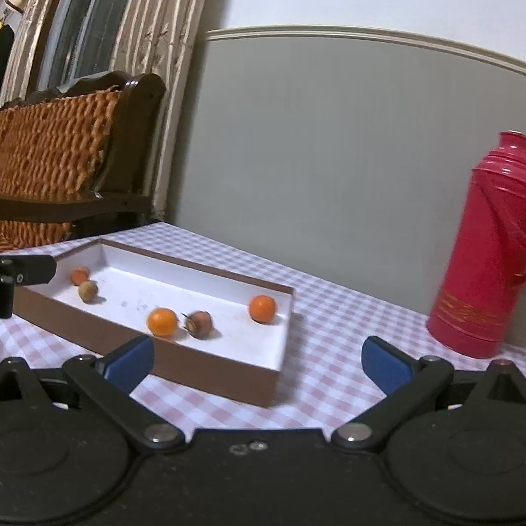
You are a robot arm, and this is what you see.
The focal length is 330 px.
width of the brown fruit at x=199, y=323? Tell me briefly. In reality, the brown fruit at x=199, y=323 is 33 millimeters wide.
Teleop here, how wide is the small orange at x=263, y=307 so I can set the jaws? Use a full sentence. The breadth of the small orange at x=263, y=307 is about 37 millimeters.
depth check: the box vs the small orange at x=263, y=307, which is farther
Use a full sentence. Of the box and the small orange at x=263, y=307, the camera is farther from the small orange.
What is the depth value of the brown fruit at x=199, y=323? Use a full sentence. The brown fruit at x=199, y=323 is at a depth of 371 millimeters.
